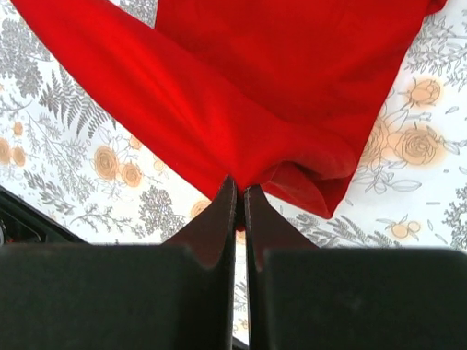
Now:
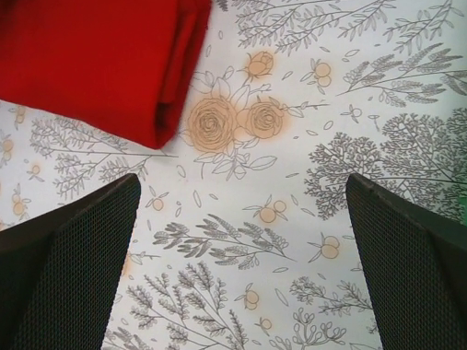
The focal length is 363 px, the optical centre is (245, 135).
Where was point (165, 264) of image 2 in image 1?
hidden
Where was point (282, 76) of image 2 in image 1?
[446, 110]
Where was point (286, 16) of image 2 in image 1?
[466, 48]
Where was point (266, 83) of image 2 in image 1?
[427, 112]
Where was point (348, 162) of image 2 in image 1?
out of view
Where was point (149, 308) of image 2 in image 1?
hidden
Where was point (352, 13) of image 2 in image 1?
out of view
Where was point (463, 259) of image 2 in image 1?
on the gripper
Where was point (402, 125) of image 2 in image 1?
out of view
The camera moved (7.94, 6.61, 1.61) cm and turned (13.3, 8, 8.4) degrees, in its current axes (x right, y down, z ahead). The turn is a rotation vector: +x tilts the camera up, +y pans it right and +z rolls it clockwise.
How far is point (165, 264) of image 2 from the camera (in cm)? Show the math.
Same point in image 1: hidden, so can't triangulate
Estimated depth: about 27.9 cm
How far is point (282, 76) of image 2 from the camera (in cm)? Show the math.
Same point in image 1: (446, 110)
Lens distortion: small
Without the rotation = (446, 110) rotated by (-13.3, -8, -8.4) degrees = (385, 170)
Shift in x = 385 - 282 = 103 px
Pixels from centre = 385 - 245 = 140 px
Depth = (focal length * move right - pixels from centre * move ahead) / shift = (363 * 7.94 - 140 * 1.61) / 103 = (2882.22 - 225.4) / 103 = 2656.82 / 103 = 25.8 cm
